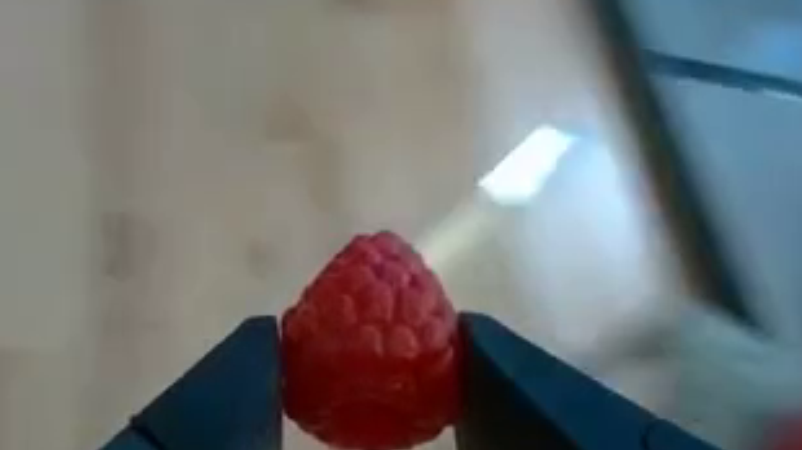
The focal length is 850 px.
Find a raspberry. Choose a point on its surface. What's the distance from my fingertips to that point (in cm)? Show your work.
Where the fingertips would meet: pixel (385, 360), depth ≈ 10.9 cm
Raspberry: pixel (373, 355), depth ≈ 9.7 cm
Ahead = object depth − fingertip depth = 9.7 − 10.9 = -1.2 cm
Right of the fingertips ≈ -0.3 cm
Down from the fingertips ≈ -0.3 cm
Total distance = √(ahead² + right² + down²) = √((-1.2)² + (-0.3)² + (-0.3)²) = 1.3 cm
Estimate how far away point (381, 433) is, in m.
0.099
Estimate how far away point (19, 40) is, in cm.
39.4
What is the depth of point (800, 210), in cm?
210.7
